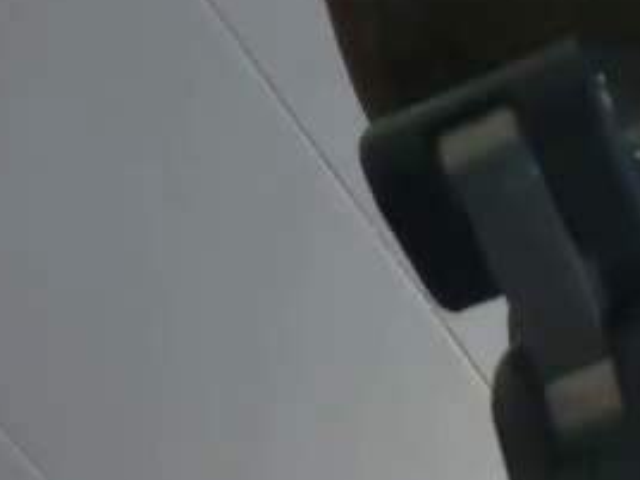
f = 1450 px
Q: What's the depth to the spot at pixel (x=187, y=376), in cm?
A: 139.9 cm
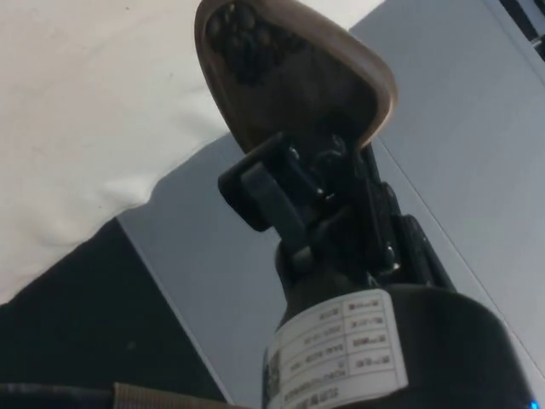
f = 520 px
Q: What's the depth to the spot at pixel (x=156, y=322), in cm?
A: 155.5 cm
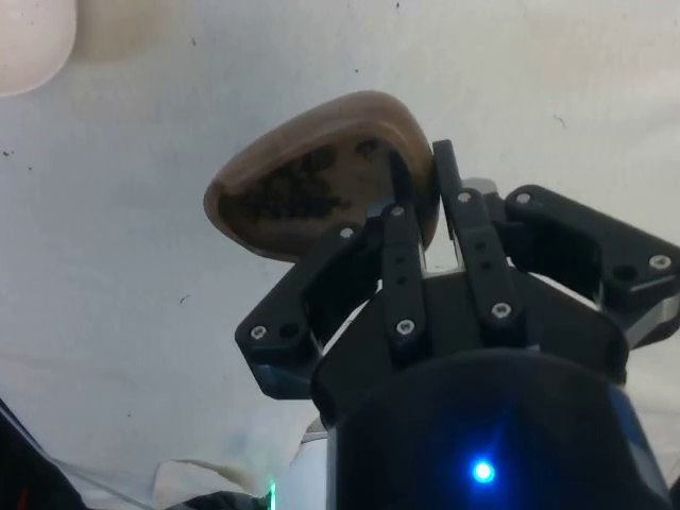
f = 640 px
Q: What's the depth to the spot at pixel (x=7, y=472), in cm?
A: 106.5 cm
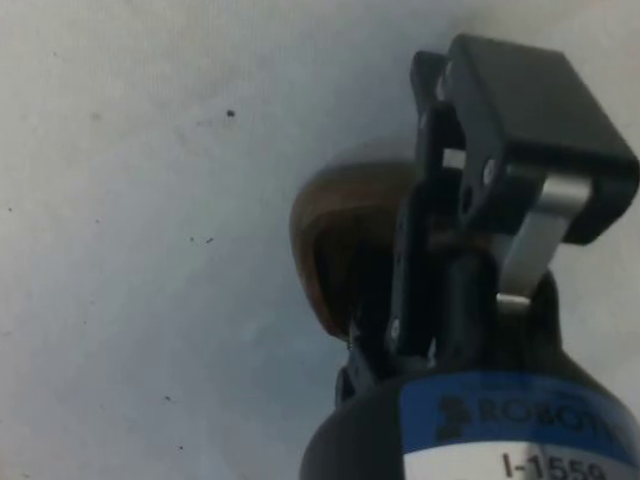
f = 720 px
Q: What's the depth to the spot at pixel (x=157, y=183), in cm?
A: 27.6 cm
